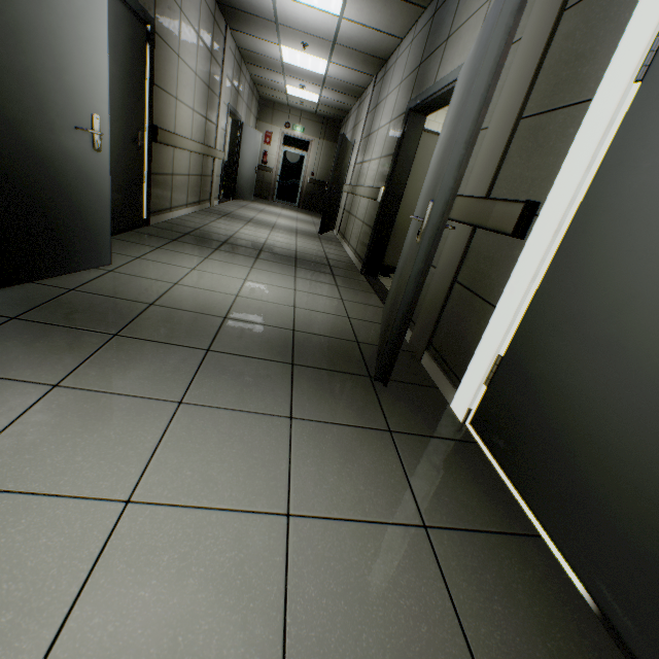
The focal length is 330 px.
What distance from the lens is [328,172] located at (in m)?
12.9

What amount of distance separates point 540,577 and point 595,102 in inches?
73.0

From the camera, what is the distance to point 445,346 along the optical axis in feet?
7.32

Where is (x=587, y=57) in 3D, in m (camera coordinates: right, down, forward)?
(1.17, -1.24, 1.50)

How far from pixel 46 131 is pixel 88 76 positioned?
1.55 ft

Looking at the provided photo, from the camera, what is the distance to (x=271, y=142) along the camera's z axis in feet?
40.5

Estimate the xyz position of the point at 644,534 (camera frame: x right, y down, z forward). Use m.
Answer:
(0.91, 0.60, 0.96)

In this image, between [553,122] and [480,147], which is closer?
[553,122]

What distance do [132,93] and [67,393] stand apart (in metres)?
3.52

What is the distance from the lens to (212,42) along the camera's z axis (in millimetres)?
5609

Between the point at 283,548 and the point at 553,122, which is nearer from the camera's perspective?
the point at 283,548

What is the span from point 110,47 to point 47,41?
4.93 feet

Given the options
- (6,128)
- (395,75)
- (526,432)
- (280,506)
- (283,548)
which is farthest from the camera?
(395,75)

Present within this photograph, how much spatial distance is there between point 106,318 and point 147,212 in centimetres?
290

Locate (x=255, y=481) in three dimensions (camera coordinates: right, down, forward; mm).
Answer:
(-267, 551, 1196)

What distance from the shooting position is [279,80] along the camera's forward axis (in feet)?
29.3

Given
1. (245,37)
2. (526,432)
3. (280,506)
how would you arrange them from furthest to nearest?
(245,37)
(526,432)
(280,506)

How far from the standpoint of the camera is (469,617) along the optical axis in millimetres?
953

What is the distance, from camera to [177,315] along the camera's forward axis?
7.32 ft

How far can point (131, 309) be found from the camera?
7.07ft

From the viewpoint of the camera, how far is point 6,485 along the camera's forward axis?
0.98 meters

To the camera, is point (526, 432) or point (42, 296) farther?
point (42, 296)

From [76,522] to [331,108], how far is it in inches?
482
